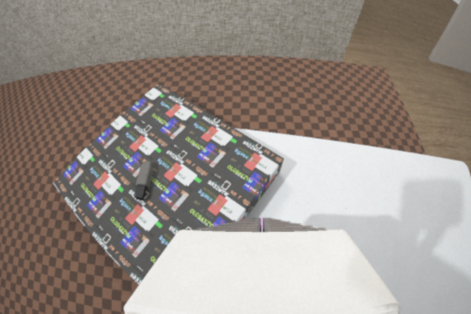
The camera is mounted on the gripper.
- Cam view up-or-down from the gripper's centerline for the box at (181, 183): up
- wrist cam up-down from the tool axis to the point at (44, 127) (centimetres; count up as positive): 7.0
- the plug separation from fingertips (centimetres): 11.9
- the point at (271, 153) in-plane end effector correction (centimetres; positive means right and up): 0.9, 3.6
- forward gap from the fingertips along the gripper's pointing direction to the box (centimetres): 7.1
- the box lateral offset from jaws (centimetres; positive means right): -7.2
